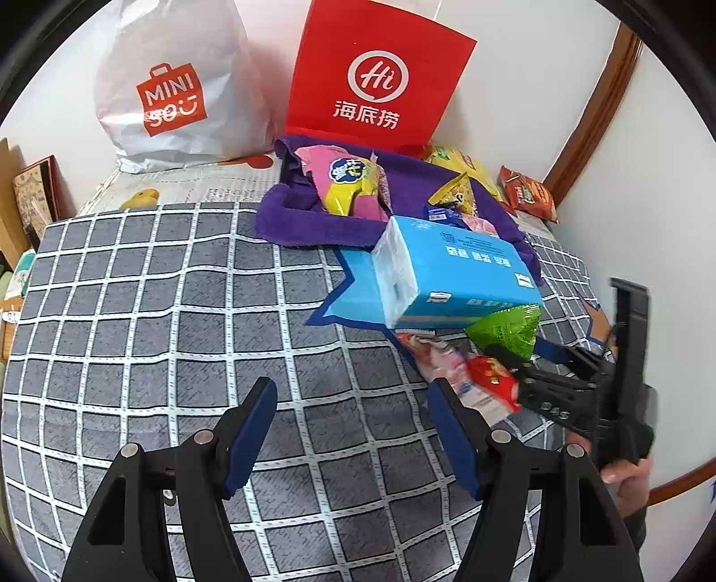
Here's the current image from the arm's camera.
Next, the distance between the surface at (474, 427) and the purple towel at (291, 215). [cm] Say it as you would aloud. twenty-one centimetres
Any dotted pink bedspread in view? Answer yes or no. no
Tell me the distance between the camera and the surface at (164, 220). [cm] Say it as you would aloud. twenty-two centimetres
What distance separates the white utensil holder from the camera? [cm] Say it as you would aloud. not found
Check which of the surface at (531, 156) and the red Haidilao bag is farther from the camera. the surface at (531, 156)
